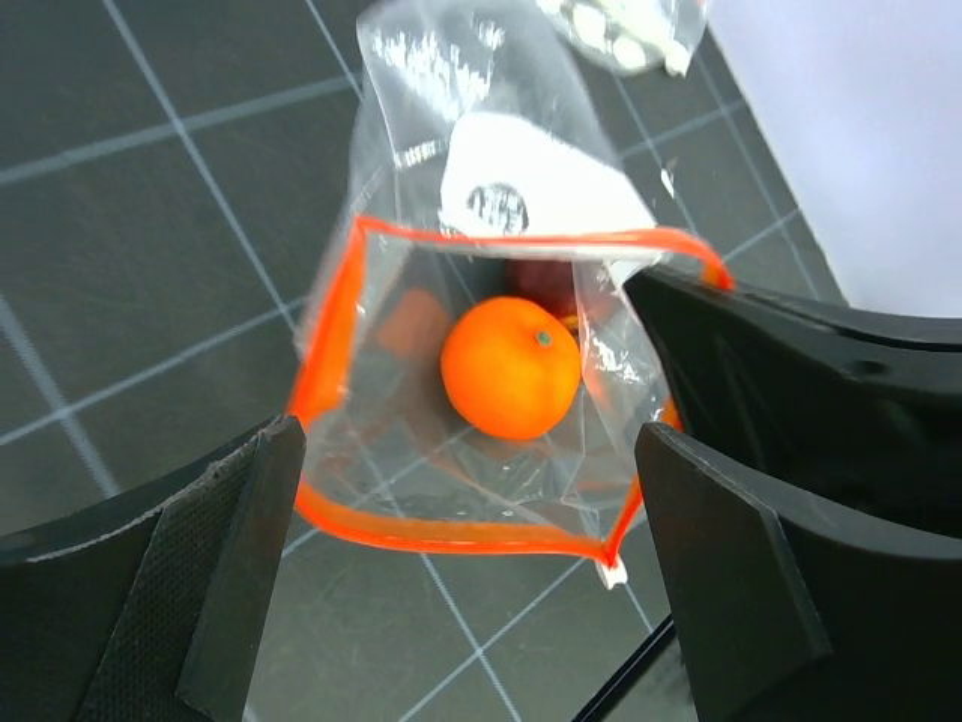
Would the gripper still be short of the orange after advancing 300 mm in the direction it points? Reply YES or NO.
NO

In the left-right direction, how far is the orange from the fingers?
18 mm to the right

